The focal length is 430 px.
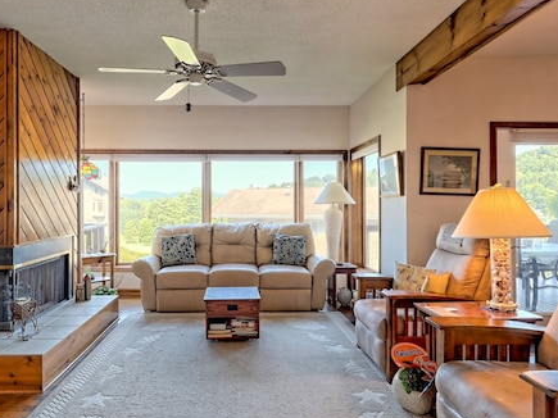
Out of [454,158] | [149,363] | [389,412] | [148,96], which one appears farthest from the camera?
[148,96]

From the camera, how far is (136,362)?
133 inches

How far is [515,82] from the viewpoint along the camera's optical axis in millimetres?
4275

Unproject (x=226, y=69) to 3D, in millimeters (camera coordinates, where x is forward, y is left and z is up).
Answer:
(2925, 364, 954)

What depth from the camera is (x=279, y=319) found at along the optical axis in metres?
4.70

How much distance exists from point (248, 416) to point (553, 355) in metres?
1.65

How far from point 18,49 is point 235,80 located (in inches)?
86.8

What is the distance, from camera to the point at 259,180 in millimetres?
6371

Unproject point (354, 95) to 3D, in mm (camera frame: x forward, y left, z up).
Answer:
(5727, -979, 1491)

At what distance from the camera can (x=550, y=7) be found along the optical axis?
3169 millimetres

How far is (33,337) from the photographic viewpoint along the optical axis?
317 cm

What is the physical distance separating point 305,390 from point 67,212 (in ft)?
9.97

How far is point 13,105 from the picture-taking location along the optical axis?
3.34 meters

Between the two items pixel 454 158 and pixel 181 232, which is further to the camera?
pixel 181 232

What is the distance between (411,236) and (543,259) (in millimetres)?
1298

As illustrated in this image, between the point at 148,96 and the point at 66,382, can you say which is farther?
the point at 148,96

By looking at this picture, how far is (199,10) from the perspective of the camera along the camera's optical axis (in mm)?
2940

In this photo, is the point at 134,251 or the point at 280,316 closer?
the point at 280,316

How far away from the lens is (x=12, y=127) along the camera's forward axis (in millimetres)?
3337

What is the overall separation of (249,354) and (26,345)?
167 cm

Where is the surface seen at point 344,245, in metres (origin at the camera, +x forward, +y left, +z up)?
(6.43, -0.94, -0.53)

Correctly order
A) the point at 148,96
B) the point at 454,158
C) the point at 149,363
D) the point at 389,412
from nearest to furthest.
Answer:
the point at 389,412
the point at 149,363
the point at 454,158
the point at 148,96

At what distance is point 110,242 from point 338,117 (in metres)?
3.78
